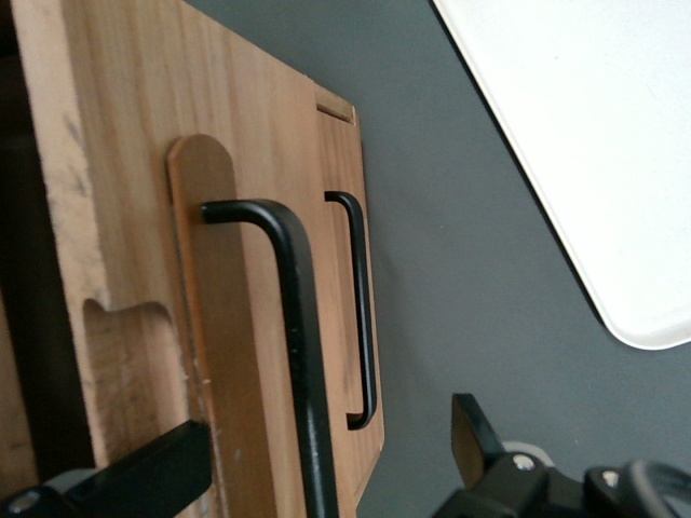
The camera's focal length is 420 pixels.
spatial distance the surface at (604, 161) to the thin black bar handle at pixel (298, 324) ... 0.31m
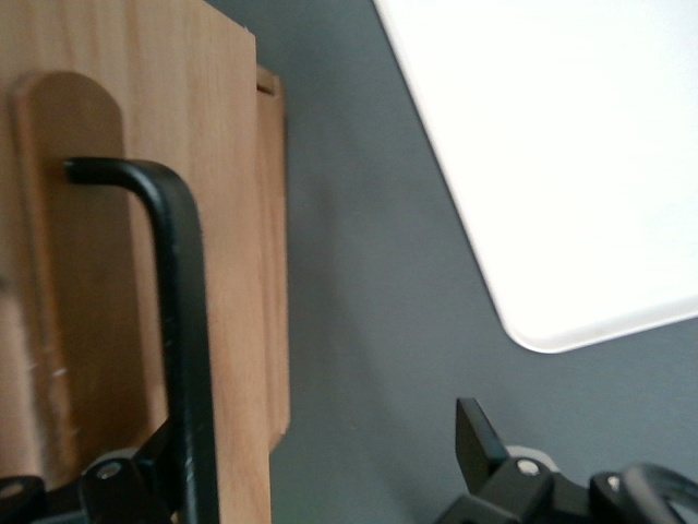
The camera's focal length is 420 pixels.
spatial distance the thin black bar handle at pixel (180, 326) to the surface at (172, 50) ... 0.11m
